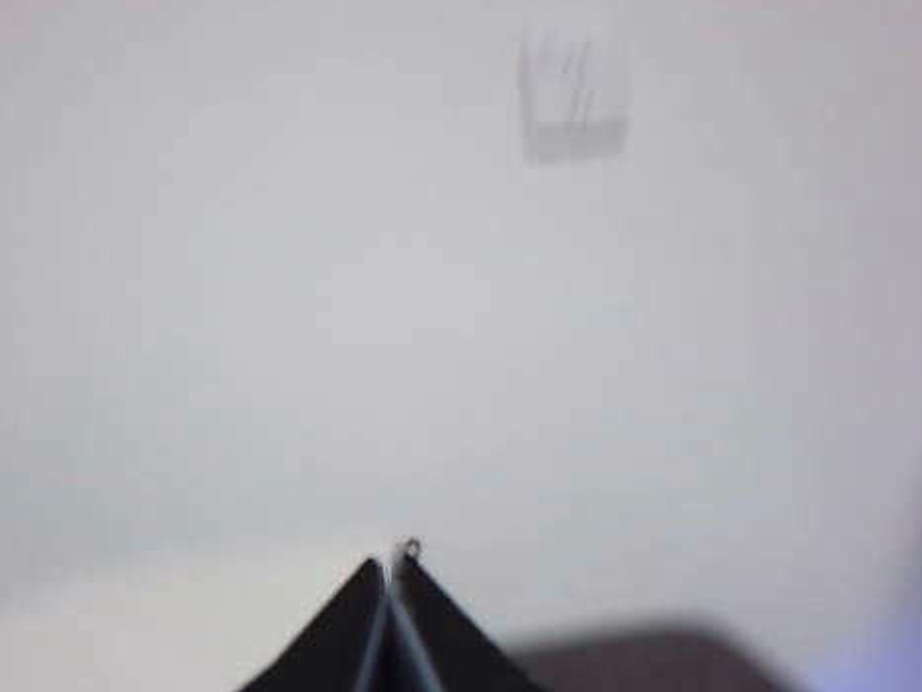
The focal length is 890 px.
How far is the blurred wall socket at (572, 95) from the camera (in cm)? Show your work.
True size ≈ 9.2 cm
Opposite edges: (570, 41), (576, 158)
Size in the image = sqrt((576 - 570)^2 + (158 - 41)^2) = 117 px
Distance = focal length * true size / size in the image = 890 * 9.2 / 117 = 70.0 cm
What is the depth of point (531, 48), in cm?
72.7
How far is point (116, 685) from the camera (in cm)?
41.1
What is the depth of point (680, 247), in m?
0.789
